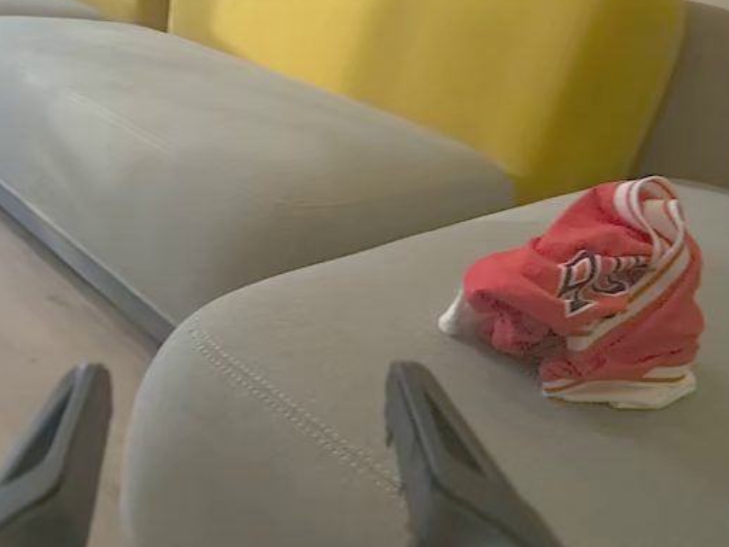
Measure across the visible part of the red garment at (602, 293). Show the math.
True span: about 14.0 cm
Opposite edges: (461, 293), (694, 293)
Apparent span = 694 - 461 = 233 px
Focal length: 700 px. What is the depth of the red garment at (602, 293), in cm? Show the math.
Depth = focal length * true span / apparent span = 700 * 14.0 / 233 = 42.1 cm
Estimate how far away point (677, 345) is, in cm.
43.3
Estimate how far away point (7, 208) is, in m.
1.314
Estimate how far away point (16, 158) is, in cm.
122.5
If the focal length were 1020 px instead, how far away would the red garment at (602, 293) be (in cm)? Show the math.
Depth = focal length * true span / apparent span = 1020 * 14.0 / 233 = 61.3 cm
